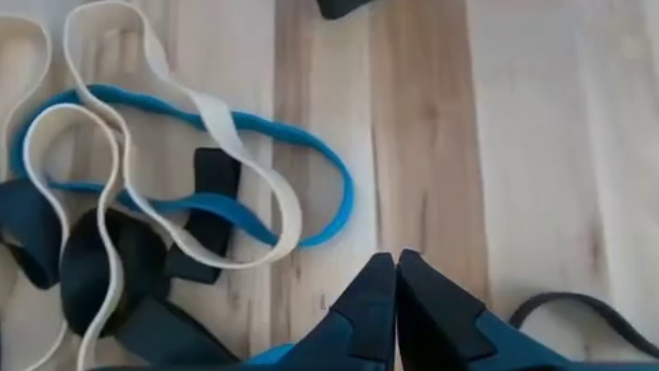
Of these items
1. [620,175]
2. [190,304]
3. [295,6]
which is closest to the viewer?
[620,175]

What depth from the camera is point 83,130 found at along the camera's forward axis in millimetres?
206

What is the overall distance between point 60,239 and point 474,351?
7.01 inches

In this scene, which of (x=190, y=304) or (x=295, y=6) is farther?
(x=295, y=6)

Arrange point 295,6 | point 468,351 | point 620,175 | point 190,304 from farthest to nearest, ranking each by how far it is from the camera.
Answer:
point 295,6 > point 190,304 > point 620,175 > point 468,351

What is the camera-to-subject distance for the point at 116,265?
0.168 meters

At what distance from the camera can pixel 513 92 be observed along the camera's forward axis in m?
0.180

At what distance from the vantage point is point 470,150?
0.585 ft

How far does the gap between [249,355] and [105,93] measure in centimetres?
13.4

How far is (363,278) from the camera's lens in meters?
0.086

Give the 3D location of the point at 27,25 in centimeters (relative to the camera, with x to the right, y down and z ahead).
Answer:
(-14.7, -7.8, 22.5)

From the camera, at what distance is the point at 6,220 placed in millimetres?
177

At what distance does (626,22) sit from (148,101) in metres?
0.208

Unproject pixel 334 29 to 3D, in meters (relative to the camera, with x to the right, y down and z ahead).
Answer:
(0.003, -0.071, 0.202)

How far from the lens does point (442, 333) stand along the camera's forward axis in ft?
0.210

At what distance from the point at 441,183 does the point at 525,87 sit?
5.4 centimetres

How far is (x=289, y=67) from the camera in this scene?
0.663ft

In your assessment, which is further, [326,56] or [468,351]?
[326,56]

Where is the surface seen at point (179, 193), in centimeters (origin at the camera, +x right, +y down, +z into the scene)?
(-6.5, 0.3, 19.7)

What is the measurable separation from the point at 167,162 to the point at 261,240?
60mm

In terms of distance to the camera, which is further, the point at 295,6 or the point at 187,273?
the point at 295,6

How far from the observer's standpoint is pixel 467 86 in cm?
18.4

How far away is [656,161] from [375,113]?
0.368 feet
